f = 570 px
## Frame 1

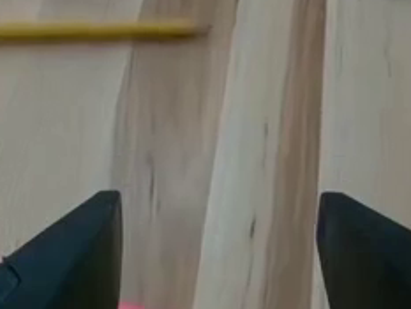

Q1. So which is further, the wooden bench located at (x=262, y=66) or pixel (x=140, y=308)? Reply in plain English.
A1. The farther one is the wooden bench located at (x=262, y=66).

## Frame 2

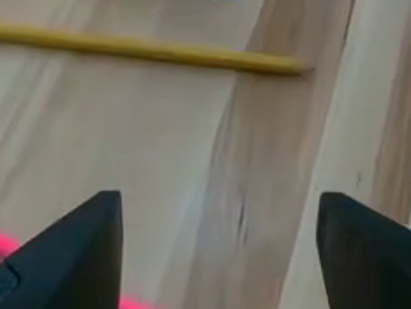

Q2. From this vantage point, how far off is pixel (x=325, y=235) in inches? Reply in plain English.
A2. Depth: 4.1 inches.

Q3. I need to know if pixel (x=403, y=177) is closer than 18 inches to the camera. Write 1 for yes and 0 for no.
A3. 1

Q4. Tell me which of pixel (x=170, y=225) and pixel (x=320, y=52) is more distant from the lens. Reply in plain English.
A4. That would be pixel (x=320, y=52).

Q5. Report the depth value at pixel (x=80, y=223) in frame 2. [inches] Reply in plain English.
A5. That's 3.5 inches.

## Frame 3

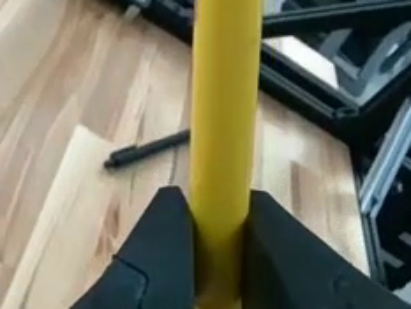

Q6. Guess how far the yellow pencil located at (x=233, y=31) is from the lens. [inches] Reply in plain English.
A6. It's 3.1 inches away.

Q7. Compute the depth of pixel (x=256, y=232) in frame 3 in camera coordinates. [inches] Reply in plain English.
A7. 3.6 inches.

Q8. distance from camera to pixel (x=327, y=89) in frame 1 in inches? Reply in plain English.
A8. 10.2 inches, roughly.

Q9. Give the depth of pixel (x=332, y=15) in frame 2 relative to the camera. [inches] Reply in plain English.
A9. It's roughly 11.2 inches from the lens.

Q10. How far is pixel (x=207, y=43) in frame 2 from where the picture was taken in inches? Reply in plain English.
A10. It's about 10.3 inches away.

